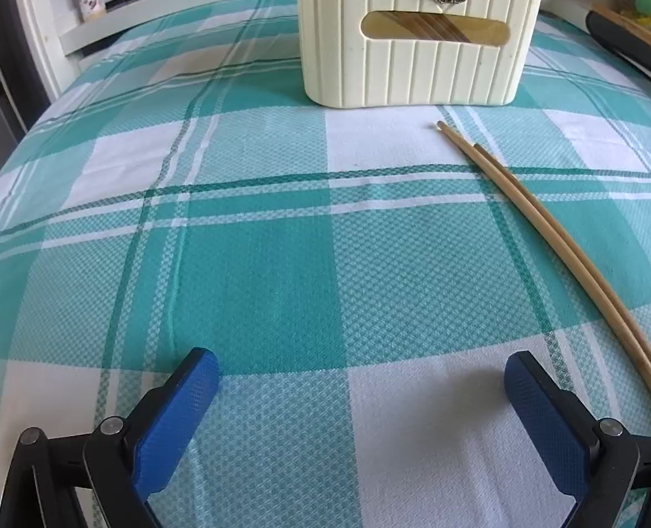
Can you see whether the surface at <588, 433> or the surface at <495, 200> is farther from the camera? the surface at <495, 200>
How far is it from the surface at <588, 433> over to the surface at <416, 11>? 205 millimeters
What depth would a depth sensor at the camera report for the surface at <488, 417>? 95 millimeters
At what distance from the camera does the surface at <416, 11> appear? 147 millimeters
Give me the range from the camera to the surface at <290, 450>. 96 millimeters
Need depth of the surface at <180, 376> from the camera. 92 millimeters
camera to the surface at <440, 381> distance pls 105 millimeters
